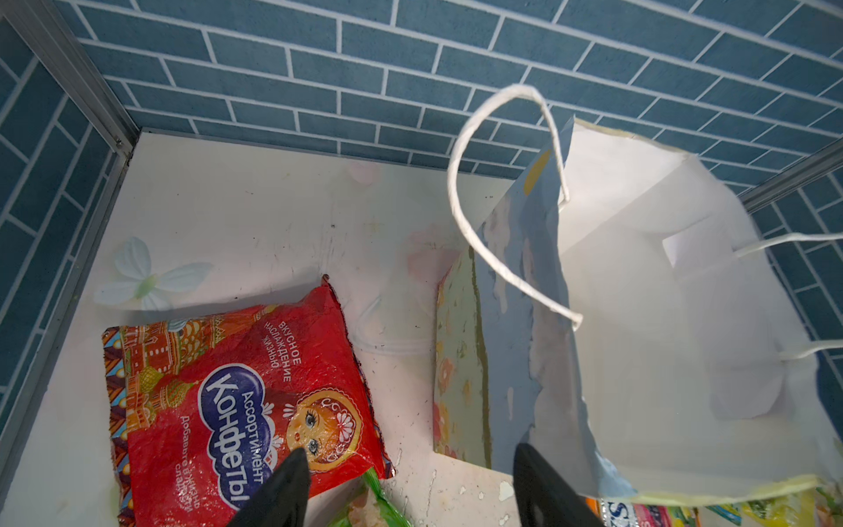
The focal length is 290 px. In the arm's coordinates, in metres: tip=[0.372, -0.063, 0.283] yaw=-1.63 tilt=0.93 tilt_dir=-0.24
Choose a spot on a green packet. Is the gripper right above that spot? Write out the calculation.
Green packet: pixel (367, 511)
Spot straight below the gripper: (357, 438)
Gap right in the picture ≈ 0.017 m
Gap up in the picture ≈ -0.061 m
Picture right, in the arm's axes = (cos(yaw), sin(yaw)) = (cos(-1.63), sin(-1.63)) = (-0.059, -0.998)
Picture up, in the arm's axes = (-sin(yaw), cos(yaw)) = (0.998, -0.059)
Move = gap right × picture right + gap up × picture up = 0.017 × (-0.059, -0.998) + (-0.061) × (0.998, -0.059) = (-0.062, -0.013) m
Goal = tip + move = (0.372, -0.063) + (-0.062, -0.013) = (0.310, -0.076) m
Length of the move = √((-0.062)² + (-0.013)²) = 0.063 m
Lined up (within 0.02 m)? 0.063 ≥ 0.02, so no
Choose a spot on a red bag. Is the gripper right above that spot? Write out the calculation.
Red bag: pixel (229, 388)
Spot straight below the gripper: (357, 438)
Gap right in the picture ≈ -0.124 m
Gap up in the picture ≈ 0.040 m
Picture right, in the arm's axes = (cos(yaw), sin(yaw)) = (cos(-1.63), sin(-1.63)) = (-0.059, -0.998)
Picture up, in the arm's axes = (-sin(yaw), cos(yaw)) = (0.998, -0.059)
Move = gap right × picture right + gap up × picture up = -0.124 × (-0.059, -0.998) + 0.040 × (0.998, -0.059) = (0.047, 0.121) m
Goal = tip + move = (0.372, -0.063) + (0.047, 0.121) = (0.419, 0.058) m
Length of the move = √(0.047² + 0.121²) = 0.130 m
Lined up (within 0.02 m)? 0.130 ≥ 0.02, so no
